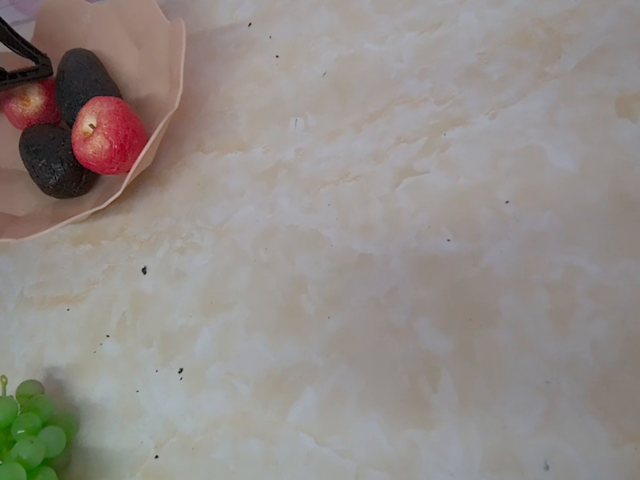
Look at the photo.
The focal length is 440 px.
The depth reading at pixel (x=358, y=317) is 285 mm.
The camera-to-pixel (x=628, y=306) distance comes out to 257 mm.
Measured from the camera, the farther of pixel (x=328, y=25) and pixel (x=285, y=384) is pixel (x=328, y=25).
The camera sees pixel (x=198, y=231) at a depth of 340 mm.
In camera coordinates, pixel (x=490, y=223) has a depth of 293 mm.
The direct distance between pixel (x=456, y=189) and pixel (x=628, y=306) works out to 112 mm.
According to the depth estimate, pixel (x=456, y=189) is 308 mm from the camera.
